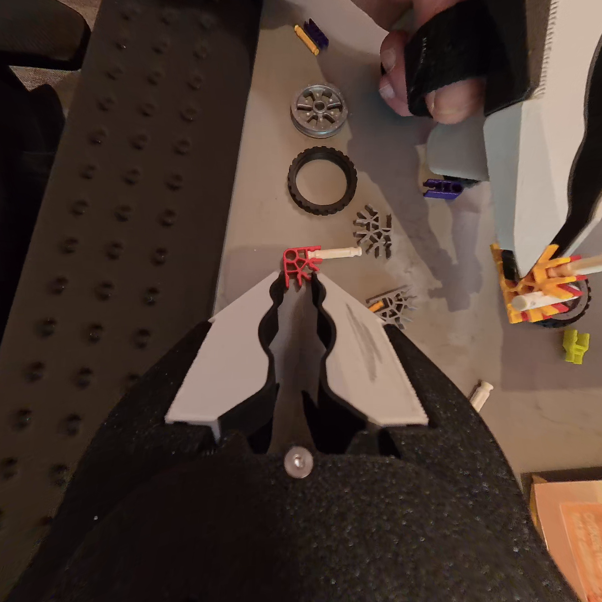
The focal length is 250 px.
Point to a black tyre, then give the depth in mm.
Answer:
(322, 181), 167 mm

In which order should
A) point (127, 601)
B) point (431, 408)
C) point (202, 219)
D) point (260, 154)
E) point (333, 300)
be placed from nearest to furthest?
point (127, 601) → point (431, 408) → point (333, 300) → point (202, 219) → point (260, 154)

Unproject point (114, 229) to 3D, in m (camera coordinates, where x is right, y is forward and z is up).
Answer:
(-0.099, 0.134, 0.038)

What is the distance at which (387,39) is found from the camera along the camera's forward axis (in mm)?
133

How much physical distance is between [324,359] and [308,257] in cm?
8.4

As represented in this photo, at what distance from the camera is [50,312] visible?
12.6cm

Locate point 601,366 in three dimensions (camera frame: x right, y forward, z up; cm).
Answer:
(18.4, 15.5, -4.0)

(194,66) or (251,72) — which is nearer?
(194,66)

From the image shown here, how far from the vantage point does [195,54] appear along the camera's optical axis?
0.503 ft

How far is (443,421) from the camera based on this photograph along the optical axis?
6.4 cm

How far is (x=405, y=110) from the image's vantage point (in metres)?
0.158

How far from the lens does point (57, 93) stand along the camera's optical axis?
247 millimetres

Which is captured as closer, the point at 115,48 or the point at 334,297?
the point at 334,297

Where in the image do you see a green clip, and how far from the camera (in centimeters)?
(575, 347), 15.0 centimeters

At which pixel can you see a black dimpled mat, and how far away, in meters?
(130, 195), 0.138 meters

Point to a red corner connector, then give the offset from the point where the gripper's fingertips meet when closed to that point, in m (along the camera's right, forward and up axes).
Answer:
(297,264), offset (-0.003, 0.001, 0.007)

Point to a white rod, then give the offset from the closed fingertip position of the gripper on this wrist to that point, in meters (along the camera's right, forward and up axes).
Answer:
[339,252], offset (0.023, 0.002, 0.015)

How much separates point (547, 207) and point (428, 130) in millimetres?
123

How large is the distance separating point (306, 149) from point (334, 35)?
0.096m

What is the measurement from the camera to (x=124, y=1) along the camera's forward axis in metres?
0.156

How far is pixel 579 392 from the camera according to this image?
0.499ft

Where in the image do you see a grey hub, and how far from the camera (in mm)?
(319, 110), 167 mm

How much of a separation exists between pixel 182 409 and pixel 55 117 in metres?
0.309
